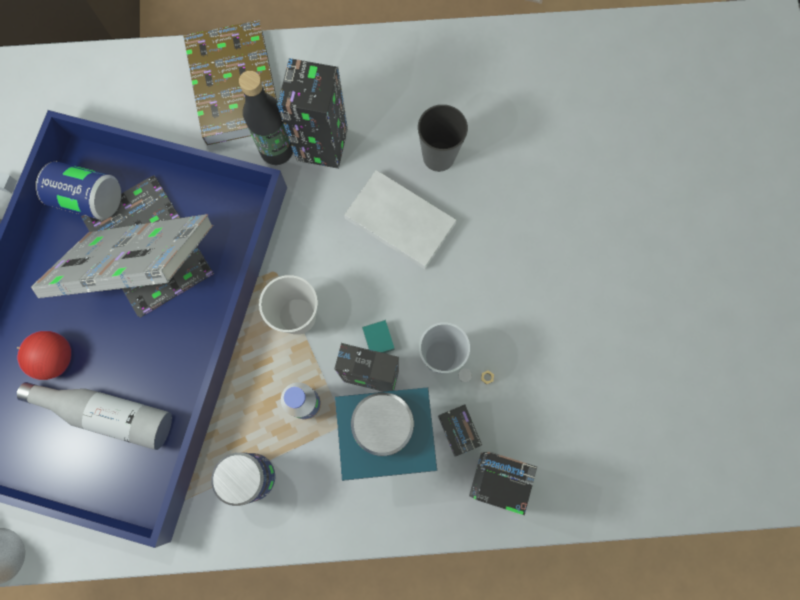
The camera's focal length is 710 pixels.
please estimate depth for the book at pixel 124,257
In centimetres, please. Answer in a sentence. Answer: The scene depth at the book at pixel 124,257 is 106.3 cm.
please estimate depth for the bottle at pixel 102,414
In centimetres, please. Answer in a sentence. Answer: The scene depth at the bottle at pixel 102,414 is 107.8 cm.
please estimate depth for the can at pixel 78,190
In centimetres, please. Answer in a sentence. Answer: The scene depth at the can at pixel 78,190 is 112.9 cm.
